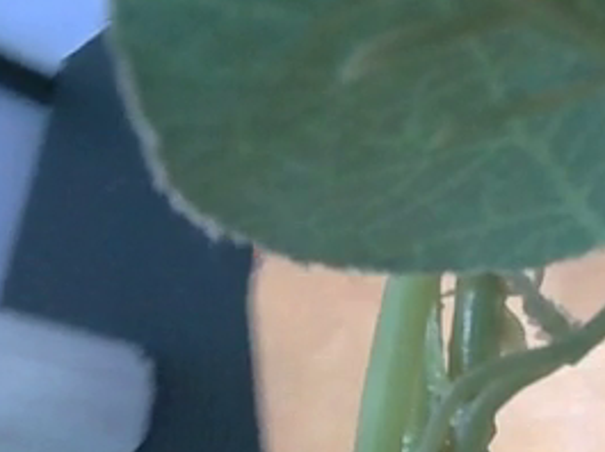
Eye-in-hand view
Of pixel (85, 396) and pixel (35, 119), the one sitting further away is pixel (35, 119).
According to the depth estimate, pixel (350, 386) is 0.39 m from the camera.
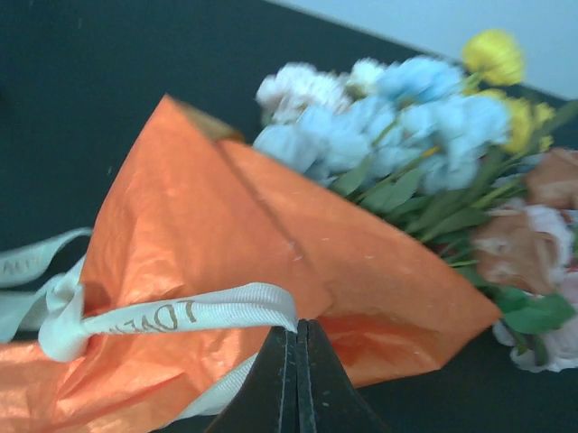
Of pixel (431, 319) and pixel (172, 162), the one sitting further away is pixel (431, 319).
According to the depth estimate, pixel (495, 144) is 0.23 m from the camera.
